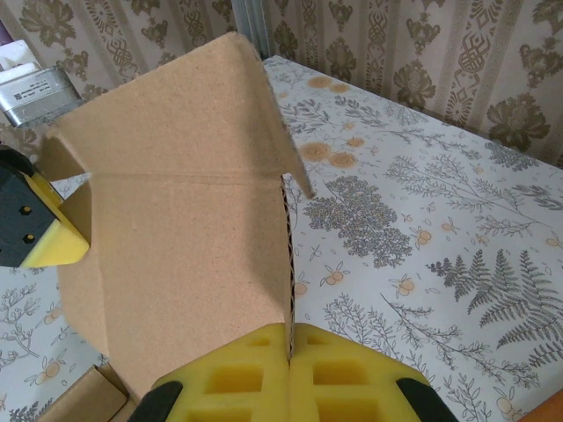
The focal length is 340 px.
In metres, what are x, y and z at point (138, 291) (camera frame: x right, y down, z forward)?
(-0.082, 0.046, 0.193)

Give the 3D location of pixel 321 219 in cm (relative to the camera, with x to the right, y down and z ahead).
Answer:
(4.0, 0.9, 36.6)

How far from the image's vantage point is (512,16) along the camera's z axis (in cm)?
34.2

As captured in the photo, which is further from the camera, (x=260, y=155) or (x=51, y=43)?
(x=51, y=43)

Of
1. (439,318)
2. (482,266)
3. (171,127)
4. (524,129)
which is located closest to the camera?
(171,127)

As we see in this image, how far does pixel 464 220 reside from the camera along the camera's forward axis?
0.339 meters

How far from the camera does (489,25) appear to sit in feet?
1.189

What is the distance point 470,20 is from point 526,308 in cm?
30.6

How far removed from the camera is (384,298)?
0.972 ft

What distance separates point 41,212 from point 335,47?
496 millimetres

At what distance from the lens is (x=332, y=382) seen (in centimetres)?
7.2

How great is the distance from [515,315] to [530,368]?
4.1 cm

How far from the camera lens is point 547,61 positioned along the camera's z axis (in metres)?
0.339

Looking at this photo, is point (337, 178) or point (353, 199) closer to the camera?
point (353, 199)

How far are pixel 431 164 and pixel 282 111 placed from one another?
23.5 centimetres

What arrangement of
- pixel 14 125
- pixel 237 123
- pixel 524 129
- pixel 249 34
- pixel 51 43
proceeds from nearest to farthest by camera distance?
pixel 237 123 → pixel 14 125 → pixel 524 129 → pixel 51 43 → pixel 249 34

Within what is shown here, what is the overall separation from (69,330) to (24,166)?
0.168 meters

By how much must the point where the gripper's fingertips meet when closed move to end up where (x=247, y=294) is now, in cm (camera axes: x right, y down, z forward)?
(-1.4, -0.6, 2.7)

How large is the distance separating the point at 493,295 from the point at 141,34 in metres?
0.621

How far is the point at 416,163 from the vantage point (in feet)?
1.321

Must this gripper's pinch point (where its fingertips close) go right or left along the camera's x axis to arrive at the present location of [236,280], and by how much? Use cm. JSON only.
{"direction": "left", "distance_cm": 1.9}

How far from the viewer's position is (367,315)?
0.288 m

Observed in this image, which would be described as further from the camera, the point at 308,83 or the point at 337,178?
the point at 308,83

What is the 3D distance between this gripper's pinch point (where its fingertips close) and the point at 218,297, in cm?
5.0

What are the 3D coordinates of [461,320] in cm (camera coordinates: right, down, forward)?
(14.3, 8.8, 27.4)

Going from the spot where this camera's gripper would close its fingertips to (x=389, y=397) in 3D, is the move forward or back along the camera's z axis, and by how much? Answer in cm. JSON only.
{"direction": "back", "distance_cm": 3.6}

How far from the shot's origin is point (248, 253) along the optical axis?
0.116 metres
